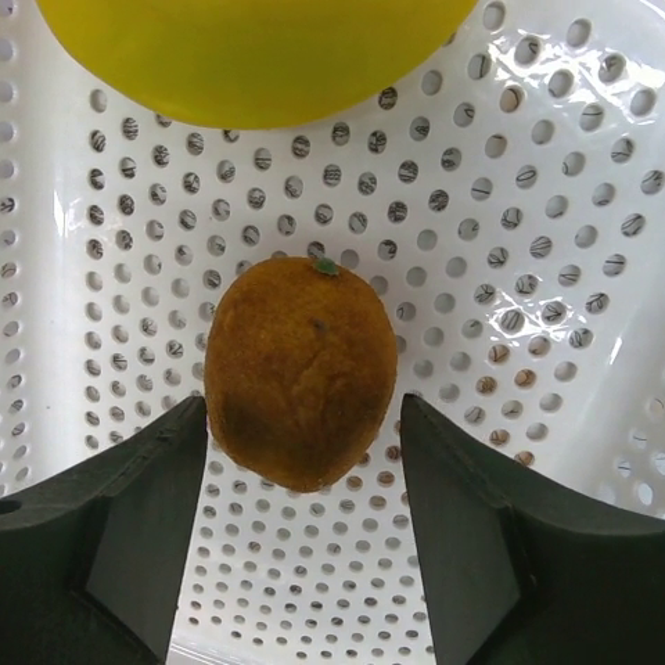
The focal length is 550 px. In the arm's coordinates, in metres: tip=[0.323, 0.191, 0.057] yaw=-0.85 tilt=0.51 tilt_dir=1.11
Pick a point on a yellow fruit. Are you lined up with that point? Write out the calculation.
Yellow fruit: pixel (214, 63)
Going straight down, the gripper lands at: (302, 408)
Offset right in the picture ≈ -0.018 m
Offset up in the picture ≈ 0.085 m
Picture right, in the arm's axes = (cos(yaw), sin(yaw)) = (cos(-0.85), sin(-0.85)) = (0.660, -0.751)
Picture up, in the arm's axes = (-sin(yaw), cos(yaw)) = (0.751, 0.660)
Move = offset right · picture right + offset up · picture up = -0.018 · (0.660, -0.751) + 0.085 · (0.751, 0.660) = (0.052, 0.070) m
New position = tip + move = (0.323, 0.191) + (0.052, 0.070) = (0.375, 0.261) m
Length of the move = √(0.052² + 0.070²) = 0.087 m
Lined up (within 0.02 m)? 0.087 ≥ 0.02, so no
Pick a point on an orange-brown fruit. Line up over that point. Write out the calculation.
Orange-brown fruit: pixel (302, 342)
Going straight down, the gripper lands at: (302, 408)
Offset right in the picture ≈ 0.003 m
Offset up in the picture ≈ 0.025 m
Picture right, in the arm's axes = (cos(yaw), sin(yaw)) = (cos(-0.85), sin(-0.85)) = (0.660, -0.751)
Picture up, in the arm's axes = (-sin(yaw), cos(yaw)) = (0.751, 0.660)
Move = offset right · picture right + offset up · picture up = 0.003 · (0.660, -0.751) + 0.025 · (0.751, 0.660) = (0.021, 0.014) m
New position = tip + move = (0.323, 0.191) + (0.021, 0.014) = (0.344, 0.205) m
Length of the move = √(0.021² + 0.014²) = 0.025 m
Lined up already (within 0.02 m)? 0.025 ≥ 0.02, so no
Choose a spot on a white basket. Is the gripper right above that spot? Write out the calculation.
White basket: pixel (539, 201)
Going straight down, the gripper lands at: (302, 408)
Offset right in the picture ≈ 0.060 m
Offset up in the picture ≈ 0.052 m
Picture right, in the arm's axes = (cos(yaw), sin(yaw)) = (cos(-0.85), sin(-0.85)) = (0.660, -0.751)
Picture up, in the arm's axes = (-sin(yaw), cos(yaw)) = (0.751, 0.660)
Move = offset right · picture right + offset up · picture up = 0.060 · (0.660, -0.751) + 0.052 · (0.751, 0.660) = (0.079, -0.011) m
New position = tip + move = (0.323, 0.191) + (0.079, -0.011) = (0.402, 0.180) m
Length of the move = √(0.079² + (-0.011)²) = 0.080 m
Lined up (within 0.02 m)? 0.080 ≥ 0.02, so no
